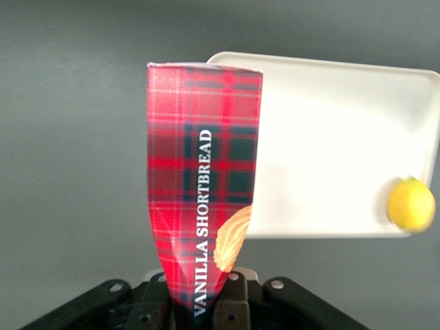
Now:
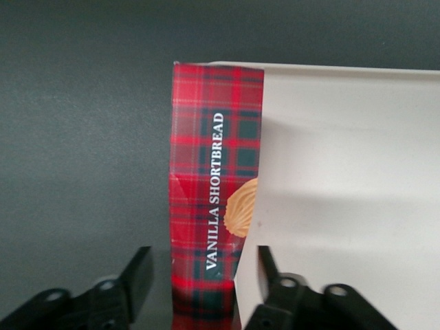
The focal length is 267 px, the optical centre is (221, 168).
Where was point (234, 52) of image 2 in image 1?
[234, 45]
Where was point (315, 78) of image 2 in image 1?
[281, 64]
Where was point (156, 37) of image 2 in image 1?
[187, 33]
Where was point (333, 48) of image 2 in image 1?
[292, 46]
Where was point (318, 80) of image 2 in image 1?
[282, 65]
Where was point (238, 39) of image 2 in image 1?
[236, 37]
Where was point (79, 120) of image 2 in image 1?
[141, 83]
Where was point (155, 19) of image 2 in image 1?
[187, 22]
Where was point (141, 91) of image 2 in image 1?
hidden
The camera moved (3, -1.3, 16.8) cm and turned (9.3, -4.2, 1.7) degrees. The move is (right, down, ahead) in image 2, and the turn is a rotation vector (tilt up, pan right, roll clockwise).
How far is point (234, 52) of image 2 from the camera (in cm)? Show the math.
Same point in image 1: (234, 45)
Lens distortion: small
With the camera's turn undone = (234, 45) rotated by (-9.3, 4.2, -1.7) degrees = (250, 93)
Parallax in y = 93 − 52 = 41 px
Pixels from centre = 93 − 168 = -75 px
Depth = (focal length × move down − pixels from centre × move ahead) / parallax = (267 × (-1.3) − (-75) × 16.8) / 41 = (-347.1 − (-1260)) / 41 = 912.9 / 41 = 22.3 cm
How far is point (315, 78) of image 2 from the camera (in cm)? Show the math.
Same point in image 1: (281, 64)
Lens distortion: small
With the camera's turn undone = (281, 64) rotated by (-9.3, 4.2, -1.7) degrees = (296, 108)
Parallax in y = 108 − 78 = 30 px
Pixels from centre = 108 − 168 = -60 px
Depth = (focal length × move down − pixels from centre × move ahead) / parallax = (267 × (-1.3) − (-60) × 16.8) / 30 = (-347.1 − (-1008)) / 30 = 660.9 / 30 = 22.0 cm
